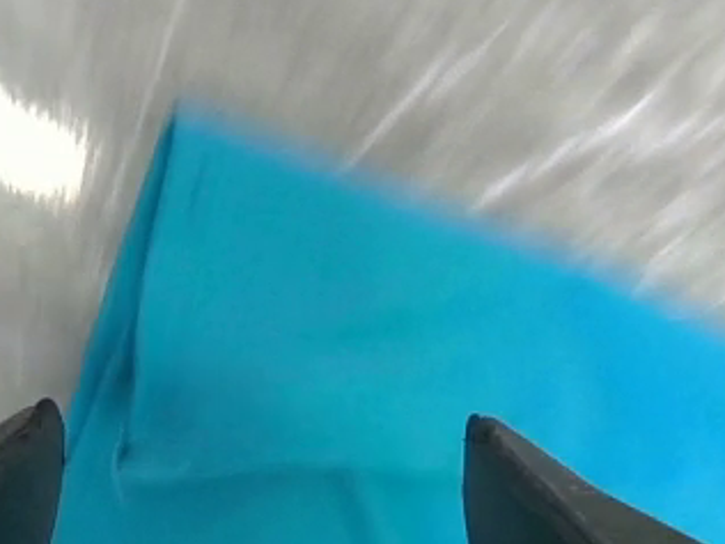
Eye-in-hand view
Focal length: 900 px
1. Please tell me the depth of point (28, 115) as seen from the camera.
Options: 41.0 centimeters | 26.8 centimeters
26.8 centimeters
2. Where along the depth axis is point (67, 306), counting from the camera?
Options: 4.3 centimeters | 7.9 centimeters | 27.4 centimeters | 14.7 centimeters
27.4 centimeters
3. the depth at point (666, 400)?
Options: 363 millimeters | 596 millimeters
363 millimeters
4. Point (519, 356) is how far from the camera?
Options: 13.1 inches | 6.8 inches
13.1 inches
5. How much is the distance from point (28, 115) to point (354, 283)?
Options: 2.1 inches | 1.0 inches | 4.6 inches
4.6 inches
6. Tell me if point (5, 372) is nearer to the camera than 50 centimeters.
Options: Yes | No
Yes
